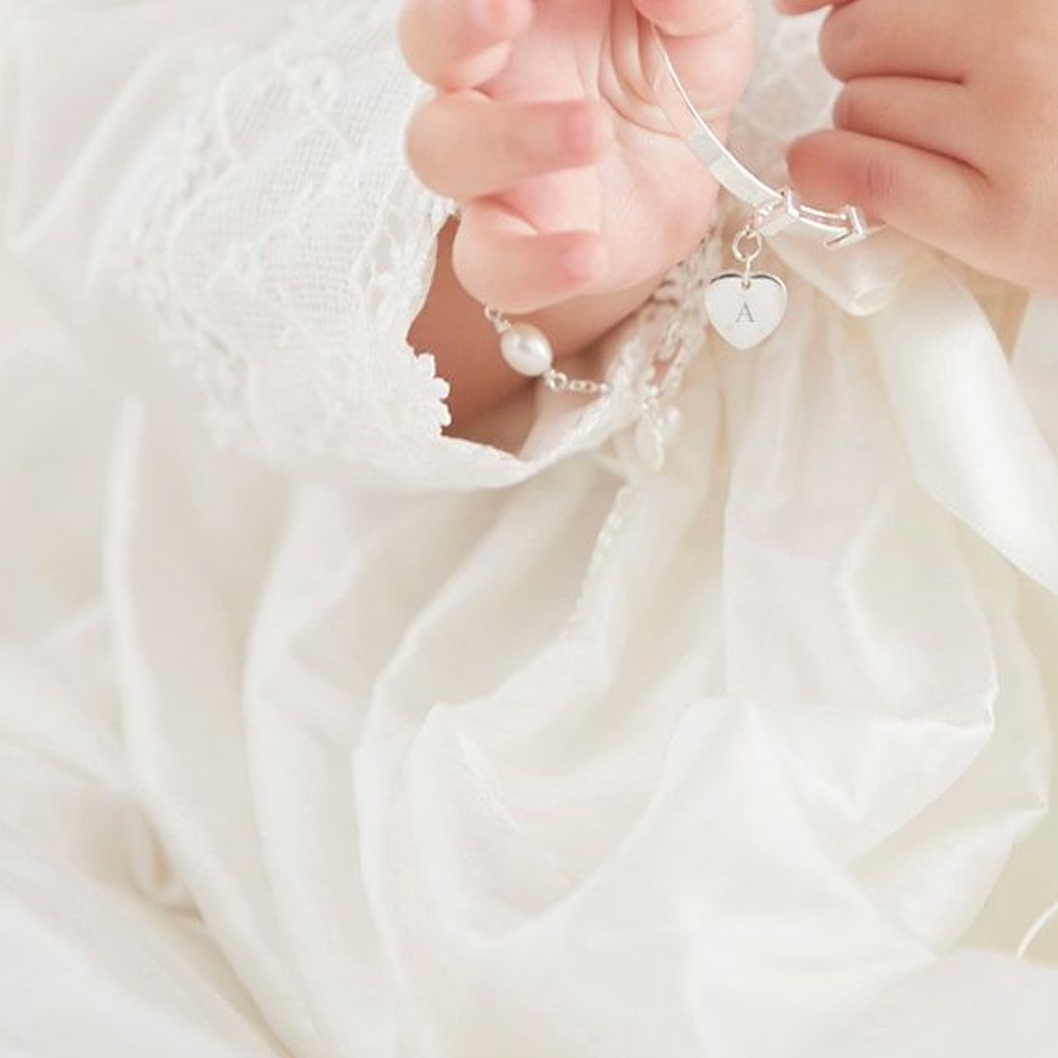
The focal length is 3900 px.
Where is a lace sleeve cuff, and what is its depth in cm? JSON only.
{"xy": [340, 269], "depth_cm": 46.5}
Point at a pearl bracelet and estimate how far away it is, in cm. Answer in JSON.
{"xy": [657, 360], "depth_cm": 48.0}
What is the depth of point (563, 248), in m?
0.418
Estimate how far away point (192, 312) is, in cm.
48.2
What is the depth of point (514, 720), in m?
0.461
